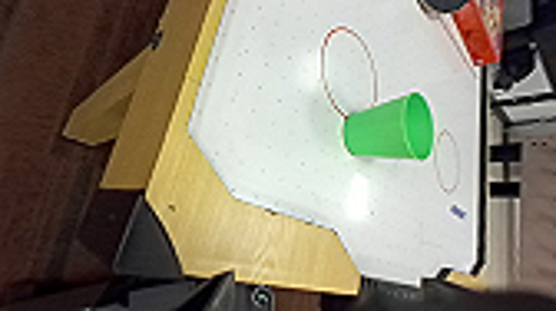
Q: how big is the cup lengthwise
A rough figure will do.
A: 10 centimetres end to end.
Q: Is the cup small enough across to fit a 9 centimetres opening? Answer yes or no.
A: Yes.
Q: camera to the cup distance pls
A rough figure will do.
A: It's roughly 31 centimetres from the lens.
